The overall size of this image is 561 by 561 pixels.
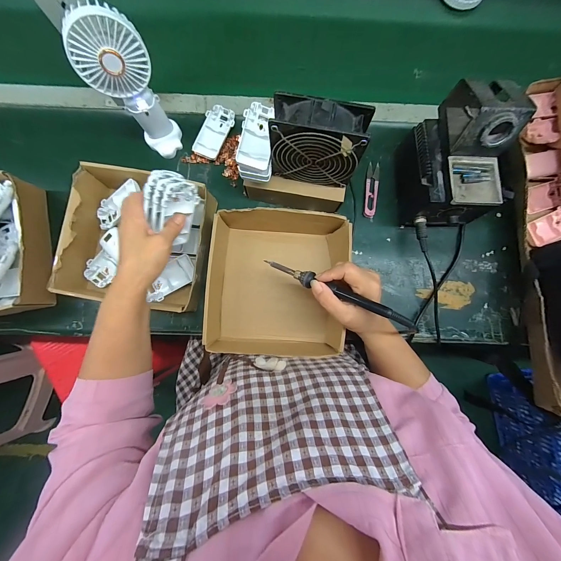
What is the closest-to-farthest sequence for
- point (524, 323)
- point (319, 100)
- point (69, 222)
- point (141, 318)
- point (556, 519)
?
point (556, 519) → point (319, 100) → point (141, 318) → point (69, 222) → point (524, 323)

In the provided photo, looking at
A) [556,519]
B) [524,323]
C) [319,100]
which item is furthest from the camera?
[524,323]

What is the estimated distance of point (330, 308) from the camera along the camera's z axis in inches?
12.25

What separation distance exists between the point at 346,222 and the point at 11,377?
1.276 m

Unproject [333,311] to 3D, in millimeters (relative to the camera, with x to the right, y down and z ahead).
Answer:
(66, 38, 311)

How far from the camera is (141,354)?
0.343 m

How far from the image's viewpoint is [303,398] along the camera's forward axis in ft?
0.889

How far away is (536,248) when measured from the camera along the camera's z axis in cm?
42.6

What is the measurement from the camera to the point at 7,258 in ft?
1.186

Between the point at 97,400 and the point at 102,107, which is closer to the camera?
the point at 97,400

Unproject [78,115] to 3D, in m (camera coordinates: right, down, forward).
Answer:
(-0.359, -0.294, 0.443)

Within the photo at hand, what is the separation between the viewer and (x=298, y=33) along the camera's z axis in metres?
0.573

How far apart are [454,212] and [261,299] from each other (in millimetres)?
339

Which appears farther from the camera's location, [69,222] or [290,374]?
[69,222]

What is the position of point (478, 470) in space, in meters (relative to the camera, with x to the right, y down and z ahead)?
(0.159, 0.153, 0.200)

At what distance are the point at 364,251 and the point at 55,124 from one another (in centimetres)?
59.4

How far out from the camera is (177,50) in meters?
0.519

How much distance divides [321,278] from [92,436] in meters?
0.319

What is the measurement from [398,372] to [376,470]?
16.3cm

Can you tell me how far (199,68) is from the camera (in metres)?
0.547

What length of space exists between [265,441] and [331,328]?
236mm

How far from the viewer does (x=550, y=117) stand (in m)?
0.444
